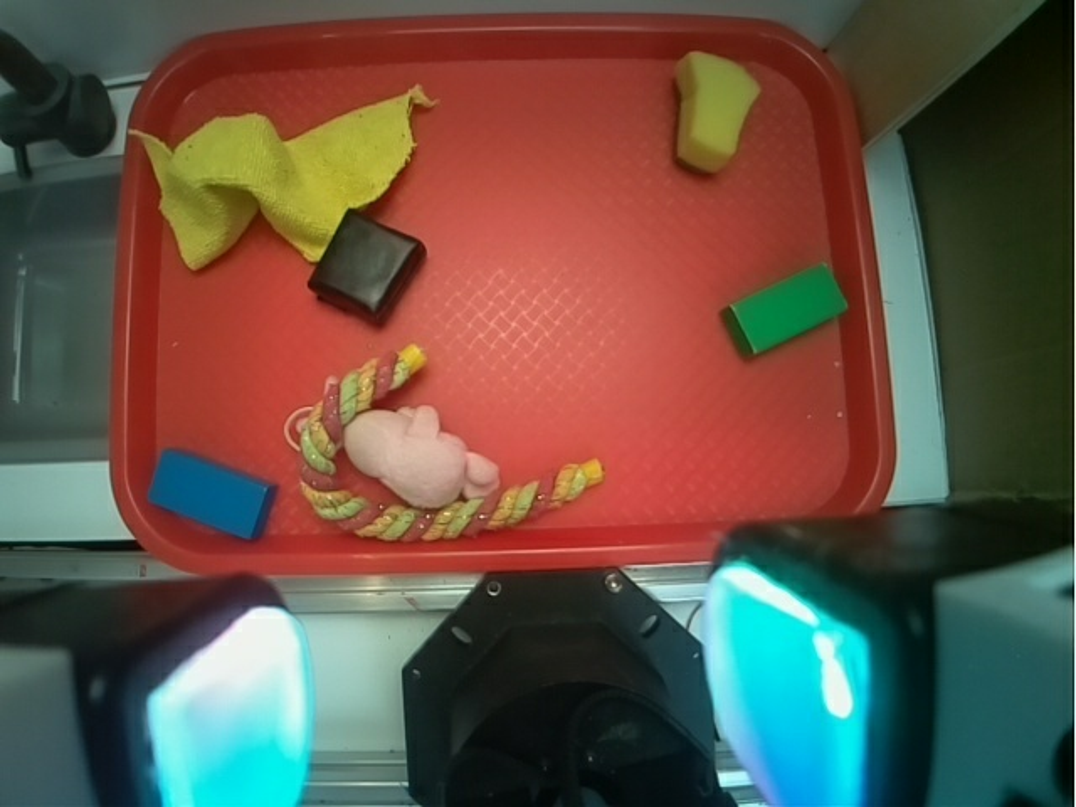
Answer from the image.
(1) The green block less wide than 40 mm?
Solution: yes
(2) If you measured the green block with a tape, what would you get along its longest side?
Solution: about 66 mm
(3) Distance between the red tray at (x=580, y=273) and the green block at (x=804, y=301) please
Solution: about 121 mm
